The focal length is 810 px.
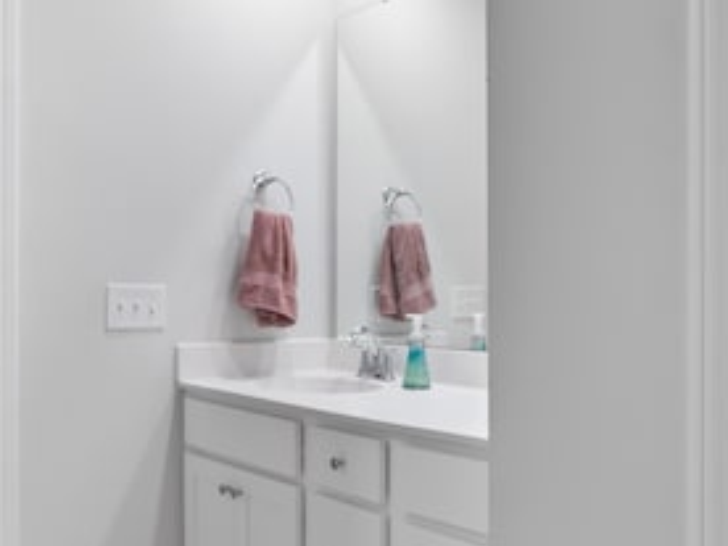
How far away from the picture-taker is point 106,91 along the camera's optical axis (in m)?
2.21

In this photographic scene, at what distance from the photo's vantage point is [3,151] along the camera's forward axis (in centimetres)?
200

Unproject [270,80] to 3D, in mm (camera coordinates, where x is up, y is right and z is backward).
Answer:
(588, -284, -2560)

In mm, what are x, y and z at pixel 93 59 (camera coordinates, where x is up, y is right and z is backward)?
(550, -701, -2185)

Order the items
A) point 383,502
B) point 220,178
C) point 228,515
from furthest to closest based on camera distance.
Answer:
point 220,178 → point 228,515 → point 383,502

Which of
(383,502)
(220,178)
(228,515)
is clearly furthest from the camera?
(220,178)

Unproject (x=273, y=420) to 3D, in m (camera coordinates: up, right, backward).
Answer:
(-0.35, -0.21, -1.89)

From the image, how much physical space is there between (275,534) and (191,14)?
4.81ft

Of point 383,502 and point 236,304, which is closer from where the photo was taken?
point 383,502

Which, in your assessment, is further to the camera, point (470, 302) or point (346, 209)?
point (346, 209)

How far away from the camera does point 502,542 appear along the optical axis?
2.70 ft

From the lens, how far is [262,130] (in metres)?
2.53

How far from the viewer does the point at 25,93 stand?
6.77 feet

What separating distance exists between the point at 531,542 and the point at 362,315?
1.79 metres

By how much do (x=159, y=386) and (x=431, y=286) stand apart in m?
0.82

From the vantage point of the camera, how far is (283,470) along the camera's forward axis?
1.85m

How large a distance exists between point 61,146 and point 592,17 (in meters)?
1.67

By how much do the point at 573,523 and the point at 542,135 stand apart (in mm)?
383

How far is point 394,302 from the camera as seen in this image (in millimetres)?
2431

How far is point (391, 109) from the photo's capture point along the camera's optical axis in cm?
249

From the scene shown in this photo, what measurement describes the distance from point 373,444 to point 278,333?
980mm

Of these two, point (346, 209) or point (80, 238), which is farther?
point (346, 209)

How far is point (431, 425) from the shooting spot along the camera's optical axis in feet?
4.96
